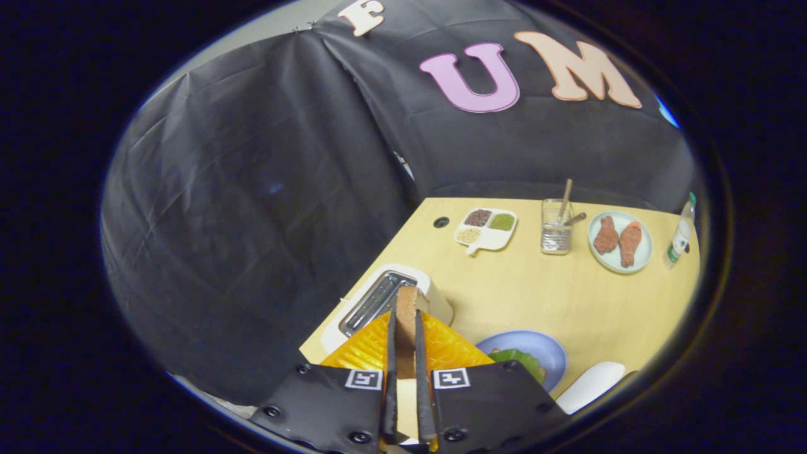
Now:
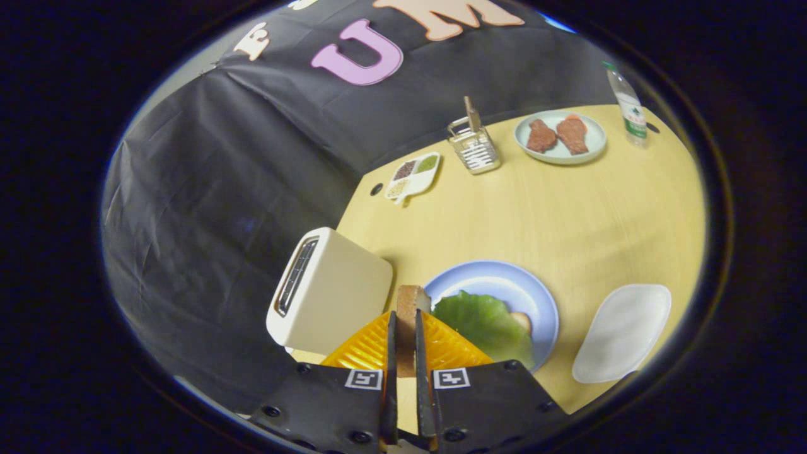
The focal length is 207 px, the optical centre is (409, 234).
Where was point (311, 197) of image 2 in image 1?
[368, 201]
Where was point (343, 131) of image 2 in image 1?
[426, 148]
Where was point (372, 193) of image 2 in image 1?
[435, 224]
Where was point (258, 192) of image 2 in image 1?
[317, 179]
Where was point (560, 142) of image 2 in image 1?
[617, 248]
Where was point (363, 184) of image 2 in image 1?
[425, 208]
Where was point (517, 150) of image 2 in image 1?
[584, 242]
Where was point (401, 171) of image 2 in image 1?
[474, 217]
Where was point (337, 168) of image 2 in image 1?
[400, 179]
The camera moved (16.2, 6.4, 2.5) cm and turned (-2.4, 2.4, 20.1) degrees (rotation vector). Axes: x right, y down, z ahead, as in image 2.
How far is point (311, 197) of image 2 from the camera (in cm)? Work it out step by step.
Match in image 1: (368, 201)
Lens distortion: too large to triangulate
Estimated depth ≈ 81.0 cm
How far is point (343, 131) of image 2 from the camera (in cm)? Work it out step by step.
Match in image 1: (426, 148)
Lens distortion: too large to triangulate
Estimated depth ≈ 72.6 cm
